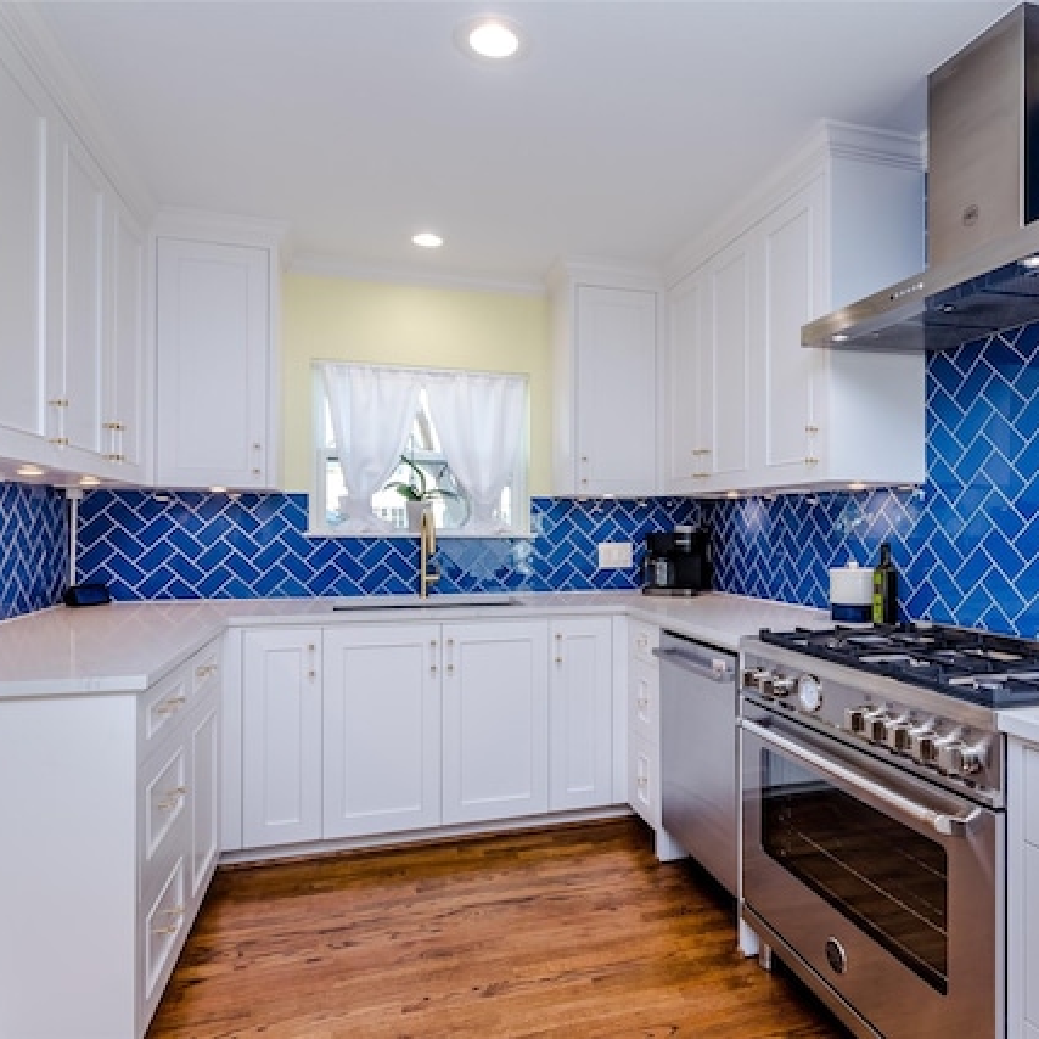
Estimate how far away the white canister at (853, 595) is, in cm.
259.6
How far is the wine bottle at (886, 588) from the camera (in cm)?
258.8
